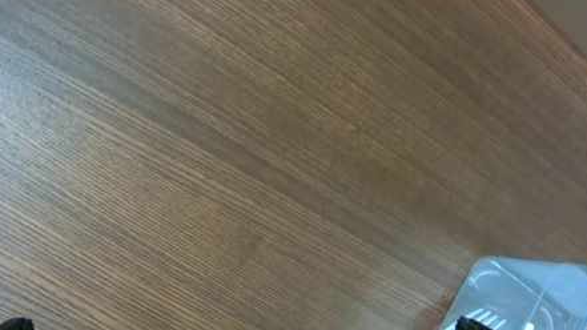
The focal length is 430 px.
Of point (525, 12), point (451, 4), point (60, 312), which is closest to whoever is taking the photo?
point (60, 312)

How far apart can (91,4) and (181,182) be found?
0.12 meters

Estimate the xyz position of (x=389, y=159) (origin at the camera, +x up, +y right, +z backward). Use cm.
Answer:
(0.4, 6.8, -32.3)

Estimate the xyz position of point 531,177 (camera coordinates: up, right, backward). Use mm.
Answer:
(-11, 192, -372)

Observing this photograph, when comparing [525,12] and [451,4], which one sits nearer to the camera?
[451,4]

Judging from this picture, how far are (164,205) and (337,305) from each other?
5.43 inches

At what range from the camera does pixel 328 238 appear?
301 mm

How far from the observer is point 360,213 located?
312 mm

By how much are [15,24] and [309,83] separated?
0.18 m

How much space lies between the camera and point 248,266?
279 millimetres

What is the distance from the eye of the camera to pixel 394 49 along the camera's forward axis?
1.084ft

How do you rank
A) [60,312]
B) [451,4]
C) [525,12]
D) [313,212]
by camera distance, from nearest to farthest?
1. [60,312]
2. [313,212]
3. [451,4]
4. [525,12]

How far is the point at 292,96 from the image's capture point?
0.30 m

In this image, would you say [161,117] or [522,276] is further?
[522,276]

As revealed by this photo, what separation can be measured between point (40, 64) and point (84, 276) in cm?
12.7

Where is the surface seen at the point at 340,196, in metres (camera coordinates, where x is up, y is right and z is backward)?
(-0.022, 0.031, -0.307)

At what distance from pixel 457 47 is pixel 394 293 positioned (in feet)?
0.64

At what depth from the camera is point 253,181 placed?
284mm

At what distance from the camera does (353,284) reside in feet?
1.00

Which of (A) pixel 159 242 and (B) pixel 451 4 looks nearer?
(A) pixel 159 242

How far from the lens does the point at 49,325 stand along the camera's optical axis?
9.14 inches

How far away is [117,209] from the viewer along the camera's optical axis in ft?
0.82

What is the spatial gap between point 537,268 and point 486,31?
0.620ft
